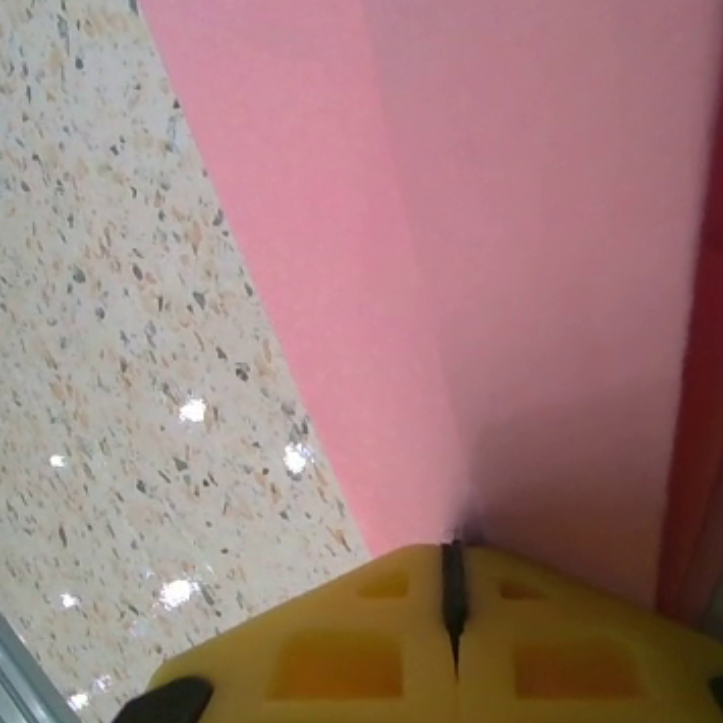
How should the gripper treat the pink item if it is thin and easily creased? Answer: Grip it lightly by an edge and avoid bending it.
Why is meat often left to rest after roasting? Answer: So it keeps more of its juices when cut
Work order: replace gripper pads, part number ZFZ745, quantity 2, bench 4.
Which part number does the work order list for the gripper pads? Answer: ZFZ745
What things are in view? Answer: Yellow gripper jaws, a pink sheet-like item, a speckled surface, a red strip and a grey metallic-looking edge
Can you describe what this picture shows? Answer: A close-up from a gripper camera shows closed yellow jaws in front of a flat pink surface, with a shiny speckled surface on the left and a dark red strip on the right.
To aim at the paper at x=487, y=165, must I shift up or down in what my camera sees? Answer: Up, in the camera frame.
